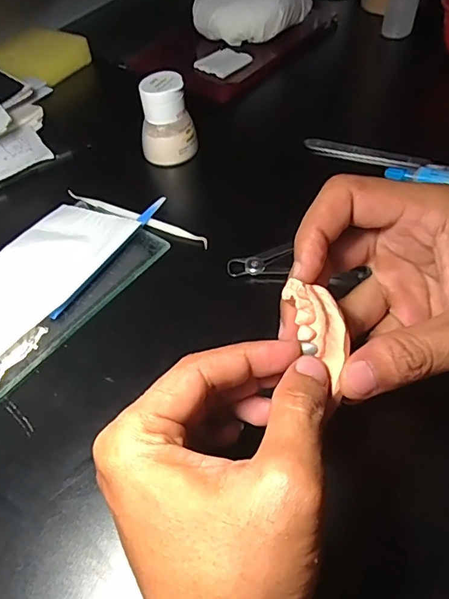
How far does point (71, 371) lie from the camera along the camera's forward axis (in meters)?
0.299

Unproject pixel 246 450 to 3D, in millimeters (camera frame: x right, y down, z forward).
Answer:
(11, 75, 230)

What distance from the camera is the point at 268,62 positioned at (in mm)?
534

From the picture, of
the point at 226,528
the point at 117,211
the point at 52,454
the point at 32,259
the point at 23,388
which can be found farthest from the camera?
the point at 117,211

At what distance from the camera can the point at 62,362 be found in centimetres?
30.3

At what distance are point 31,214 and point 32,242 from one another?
0.105 meters

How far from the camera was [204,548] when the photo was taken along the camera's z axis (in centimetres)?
14.3

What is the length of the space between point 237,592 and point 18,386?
210 millimetres

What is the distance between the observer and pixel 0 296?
327 millimetres

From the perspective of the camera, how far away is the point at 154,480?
0.156 metres

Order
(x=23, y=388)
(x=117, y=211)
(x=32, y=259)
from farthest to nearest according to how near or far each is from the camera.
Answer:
(x=117, y=211) > (x=32, y=259) > (x=23, y=388)

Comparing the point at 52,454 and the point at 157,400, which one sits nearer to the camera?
the point at 157,400

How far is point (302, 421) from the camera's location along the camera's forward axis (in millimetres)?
168

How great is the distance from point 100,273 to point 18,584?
20.9cm

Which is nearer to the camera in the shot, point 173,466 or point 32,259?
point 173,466

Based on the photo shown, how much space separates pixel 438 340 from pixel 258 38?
45.5cm

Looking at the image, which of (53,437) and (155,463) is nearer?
(155,463)

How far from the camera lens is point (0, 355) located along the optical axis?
301 mm

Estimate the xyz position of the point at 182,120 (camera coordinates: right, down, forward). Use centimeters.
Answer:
(-3.8, -15.1, 41.9)

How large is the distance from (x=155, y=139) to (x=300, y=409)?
321 millimetres

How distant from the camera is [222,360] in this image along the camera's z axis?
0.626ft

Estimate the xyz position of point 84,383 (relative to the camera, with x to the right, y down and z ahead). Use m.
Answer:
(-0.090, 0.055, 0.293)

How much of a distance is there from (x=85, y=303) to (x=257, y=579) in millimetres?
237
